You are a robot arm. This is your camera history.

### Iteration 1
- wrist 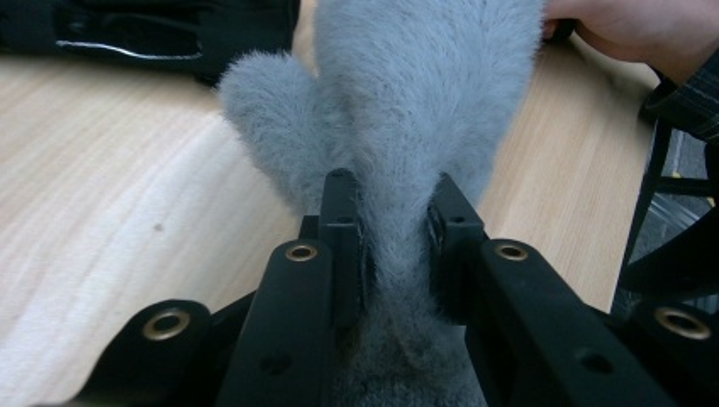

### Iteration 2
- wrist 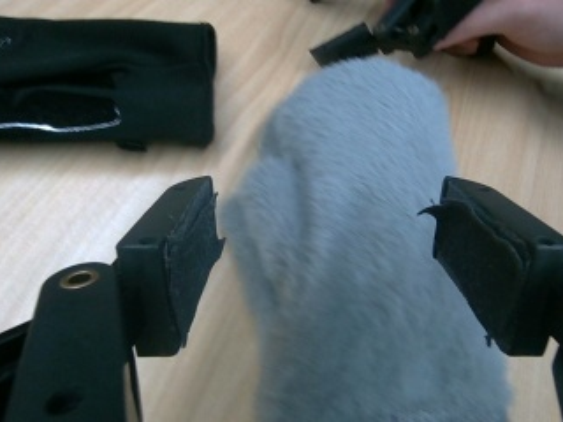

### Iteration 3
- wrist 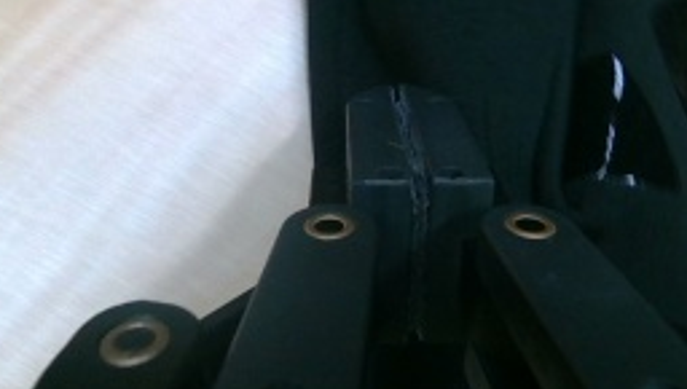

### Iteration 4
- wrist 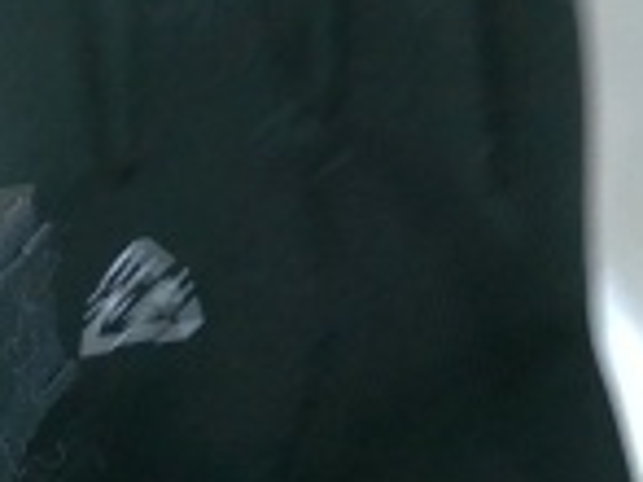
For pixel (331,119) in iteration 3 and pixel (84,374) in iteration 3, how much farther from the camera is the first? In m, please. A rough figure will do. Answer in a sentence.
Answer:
Compared with pixel (84,374) in iteration 3, pixel (331,119) in iteration 3 is farther from the lens by 0.05 meters.
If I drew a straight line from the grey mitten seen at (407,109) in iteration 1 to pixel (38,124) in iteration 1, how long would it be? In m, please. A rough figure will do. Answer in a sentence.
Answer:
Between the grey mitten seen at (407,109) in iteration 1 and pixel (38,124) in iteration 1, the distance is 0.19 meters.
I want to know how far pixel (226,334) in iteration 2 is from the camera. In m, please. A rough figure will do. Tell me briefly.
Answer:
The camera depth at pixel (226,334) in iteration 2 is 0.18 meters.
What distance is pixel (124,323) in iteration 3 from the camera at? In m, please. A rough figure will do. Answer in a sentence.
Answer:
The camera is separated from pixel (124,323) in iteration 3 by 0.06 meters.
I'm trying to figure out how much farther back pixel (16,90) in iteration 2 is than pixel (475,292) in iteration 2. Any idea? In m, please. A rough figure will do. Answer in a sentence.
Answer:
Taking pixel (475,292) in iteration 2 as the reference, pixel (16,90) in iteration 2 is farther away by 0.11 meters.
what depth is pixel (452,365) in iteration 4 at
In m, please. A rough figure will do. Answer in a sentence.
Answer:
Pixel (452,365) in iteration 4 has a depth from the camera of 0.22 meters.
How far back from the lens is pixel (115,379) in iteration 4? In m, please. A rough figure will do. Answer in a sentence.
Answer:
The camera sees pixel (115,379) in iteration 4 at a depth of 0.21 meters.
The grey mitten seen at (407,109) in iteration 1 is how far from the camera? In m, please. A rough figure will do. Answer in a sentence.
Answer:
The distance from the camera to the grey mitten seen at (407,109) in iteration 1 is 0.10 meters.
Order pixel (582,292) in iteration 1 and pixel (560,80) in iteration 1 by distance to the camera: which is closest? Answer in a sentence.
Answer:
Comparing pixel (582,292) in iteration 1 with pixel (560,80) in iteration 1, the nearer to the camera is pixel (582,292) in iteration 1.
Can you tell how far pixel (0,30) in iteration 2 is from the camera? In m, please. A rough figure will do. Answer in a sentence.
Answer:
The distance from the camera to pixel (0,30) in iteration 2 is 0.21 meters.
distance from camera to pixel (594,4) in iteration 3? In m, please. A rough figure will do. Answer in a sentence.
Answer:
Pixel (594,4) in iteration 3 appears at a camera distance of 0.11 meters.
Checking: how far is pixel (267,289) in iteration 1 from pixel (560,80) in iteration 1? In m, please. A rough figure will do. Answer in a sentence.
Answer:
Pixel (267,289) in iteration 1 and pixel (560,80) in iteration 1 sit about 0.31 meters from each other.
